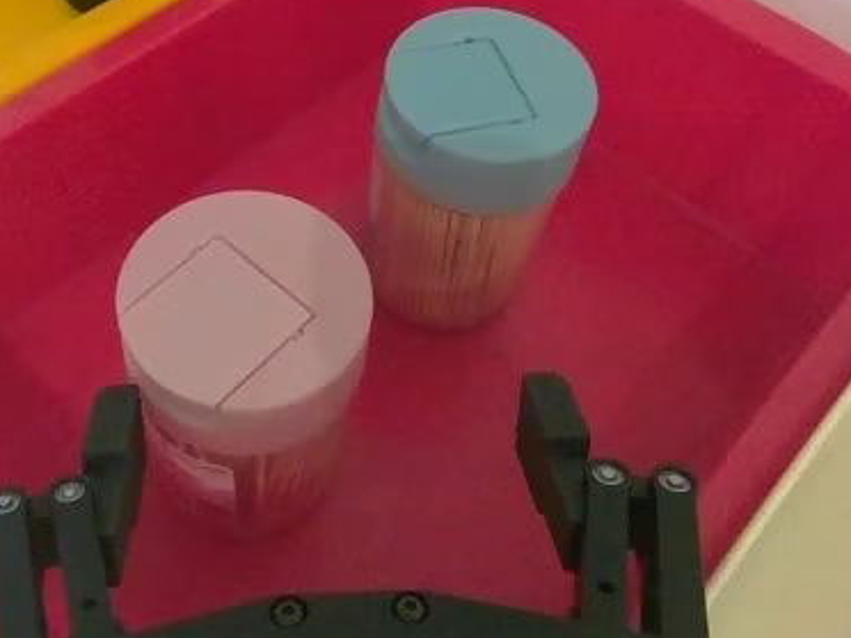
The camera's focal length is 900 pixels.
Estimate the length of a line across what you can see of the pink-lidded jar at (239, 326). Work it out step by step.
True size ≈ 6.5 cm
Edge pixels: (182, 482), (286, 198)
Apparent size = √((286 − 182)² + (482 − 198)²) = 302 px
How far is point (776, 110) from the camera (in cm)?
25.0
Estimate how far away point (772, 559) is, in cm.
22.4
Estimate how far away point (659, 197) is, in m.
0.290
